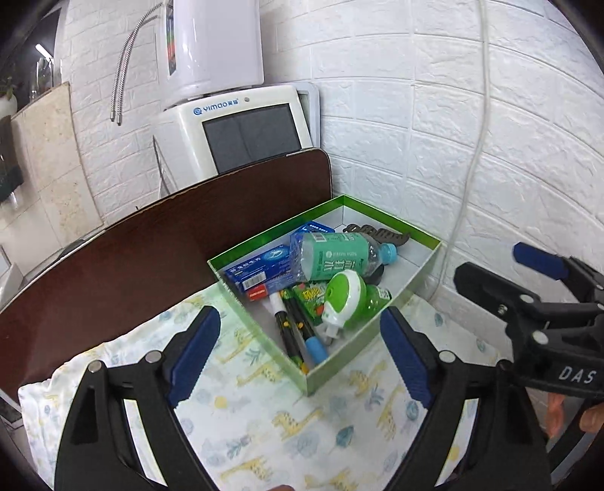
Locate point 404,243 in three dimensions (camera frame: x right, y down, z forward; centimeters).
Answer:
(15.7, -0.6, 33.5)

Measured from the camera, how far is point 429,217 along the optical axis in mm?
315

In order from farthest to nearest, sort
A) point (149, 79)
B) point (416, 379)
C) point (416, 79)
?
1. point (149, 79)
2. point (416, 79)
3. point (416, 379)

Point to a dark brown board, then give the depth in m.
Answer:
(150, 246), 0.244 m

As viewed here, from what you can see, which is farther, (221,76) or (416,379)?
(221,76)

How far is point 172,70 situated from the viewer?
268mm

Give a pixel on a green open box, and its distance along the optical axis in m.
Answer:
[272, 230], 0.354 m

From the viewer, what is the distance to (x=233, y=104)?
0.951 feet

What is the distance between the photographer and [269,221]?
35.5cm

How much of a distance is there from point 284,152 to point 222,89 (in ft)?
0.51

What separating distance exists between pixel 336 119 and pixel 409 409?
43.9 centimetres

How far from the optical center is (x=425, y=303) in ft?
0.98

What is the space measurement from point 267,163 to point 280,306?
197mm

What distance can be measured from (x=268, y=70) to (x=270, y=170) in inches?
11.82

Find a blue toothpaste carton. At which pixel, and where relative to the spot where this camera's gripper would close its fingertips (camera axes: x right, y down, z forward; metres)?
(256, 268), offset (-0.062, -0.006, 0.180)

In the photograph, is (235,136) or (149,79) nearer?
(235,136)

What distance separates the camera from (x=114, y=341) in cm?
23.9

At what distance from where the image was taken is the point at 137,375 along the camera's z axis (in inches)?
2.12

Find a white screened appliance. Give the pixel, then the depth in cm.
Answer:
(241, 132), 31.2 cm

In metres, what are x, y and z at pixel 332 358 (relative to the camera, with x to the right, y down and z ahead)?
(0.027, 0.102, 0.193)

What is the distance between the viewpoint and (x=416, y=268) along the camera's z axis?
14.10 inches

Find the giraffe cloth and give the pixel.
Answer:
(264, 415)

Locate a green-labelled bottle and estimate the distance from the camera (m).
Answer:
[335,257], 0.280 m
